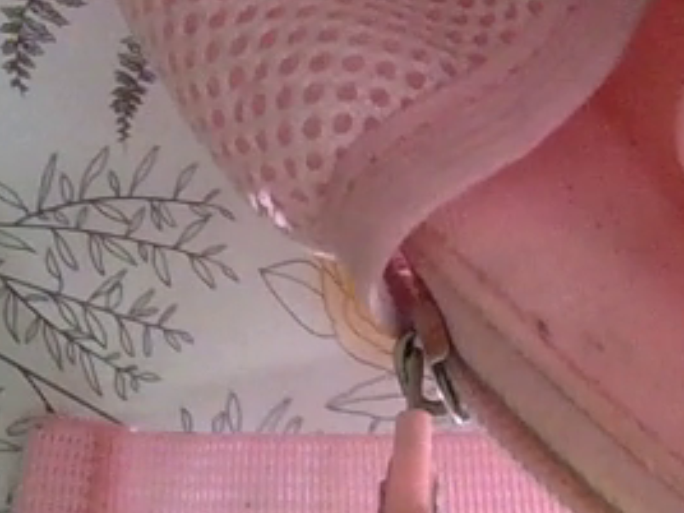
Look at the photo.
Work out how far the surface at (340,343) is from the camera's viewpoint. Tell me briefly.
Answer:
The estimated depth of the surface at (340,343) from the camera is 0.168 m.
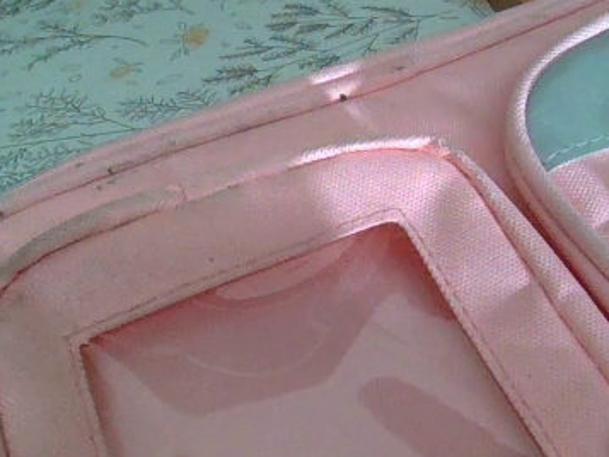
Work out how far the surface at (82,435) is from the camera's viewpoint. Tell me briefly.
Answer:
The estimated depth of the surface at (82,435) from the camera is 0.113 m.
